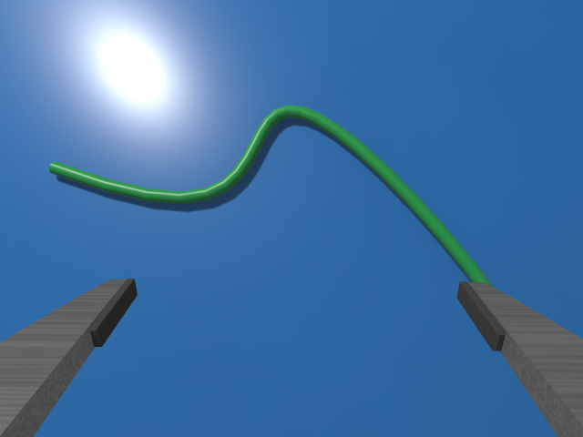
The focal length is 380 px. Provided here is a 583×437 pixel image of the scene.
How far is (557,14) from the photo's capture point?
216mm

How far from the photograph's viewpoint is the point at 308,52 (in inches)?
8.52

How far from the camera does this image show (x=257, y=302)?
18.4cm

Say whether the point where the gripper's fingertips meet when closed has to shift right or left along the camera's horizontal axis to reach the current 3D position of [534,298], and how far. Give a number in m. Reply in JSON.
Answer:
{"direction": "right", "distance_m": 0.113}

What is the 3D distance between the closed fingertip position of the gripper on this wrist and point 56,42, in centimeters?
22.3

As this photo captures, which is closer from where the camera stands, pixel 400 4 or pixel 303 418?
pixel 303 418

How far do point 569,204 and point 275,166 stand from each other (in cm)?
14.8

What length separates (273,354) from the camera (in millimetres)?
179

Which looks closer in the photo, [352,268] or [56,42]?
[352,268]

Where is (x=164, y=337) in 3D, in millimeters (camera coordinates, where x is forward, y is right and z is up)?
(182, -60, -56)

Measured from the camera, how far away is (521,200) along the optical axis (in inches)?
7.54

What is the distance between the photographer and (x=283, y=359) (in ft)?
0.584

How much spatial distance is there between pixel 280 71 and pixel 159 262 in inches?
4.79

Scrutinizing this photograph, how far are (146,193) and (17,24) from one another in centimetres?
14.1

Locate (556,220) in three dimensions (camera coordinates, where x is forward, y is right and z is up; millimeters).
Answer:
(189, 130, -1)

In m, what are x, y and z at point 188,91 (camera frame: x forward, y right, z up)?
(0.213, -0.057, 0.071)

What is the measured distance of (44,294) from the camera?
189 millimetres

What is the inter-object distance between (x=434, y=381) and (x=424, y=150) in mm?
112

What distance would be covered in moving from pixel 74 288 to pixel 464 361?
0.619 ft

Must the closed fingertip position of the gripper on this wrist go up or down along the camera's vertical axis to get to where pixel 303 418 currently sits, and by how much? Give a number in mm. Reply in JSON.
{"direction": "down", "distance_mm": 72}

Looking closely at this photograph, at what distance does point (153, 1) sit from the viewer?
9.00 inches

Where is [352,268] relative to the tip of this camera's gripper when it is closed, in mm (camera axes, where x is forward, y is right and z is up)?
(88, 28, -6)

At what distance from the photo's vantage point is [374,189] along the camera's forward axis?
196mm

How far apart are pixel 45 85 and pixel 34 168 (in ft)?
0.166
